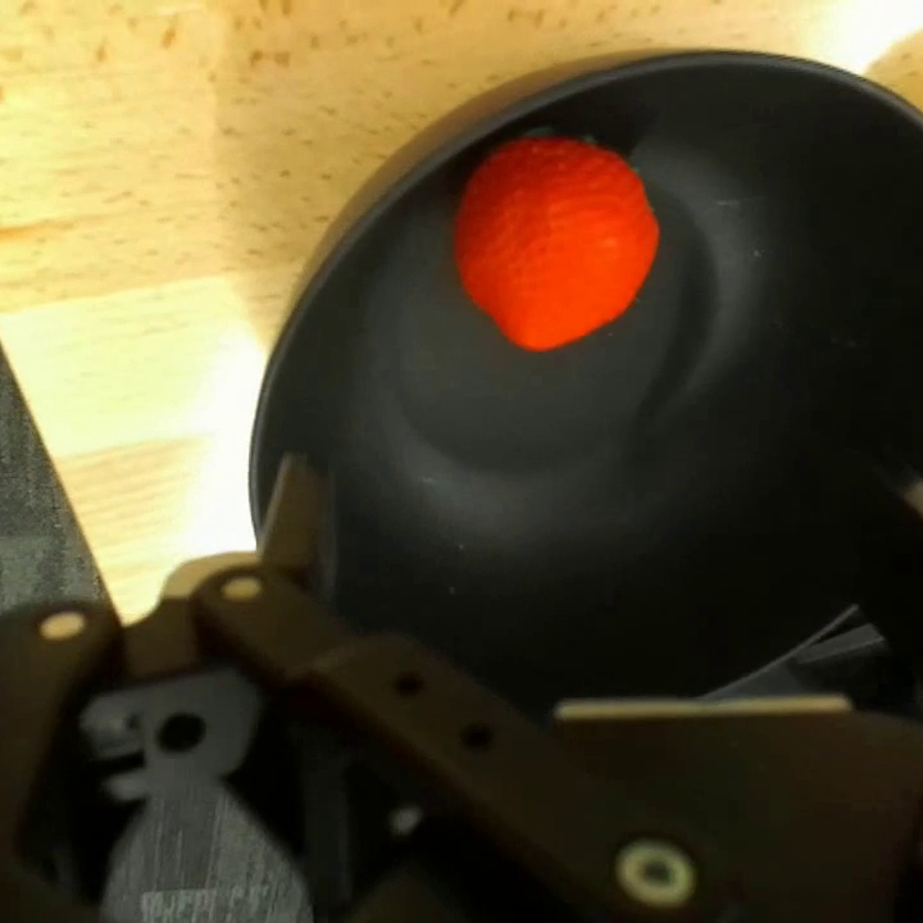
> Please report the distance between the lens and the red strawberry-like fruit. Tell me briefly.
Looks like 195mm.
> For a two-finger grasp, how wide is the red strawberry-like fruit? Tell me briefly.
Best guess: 43mm.
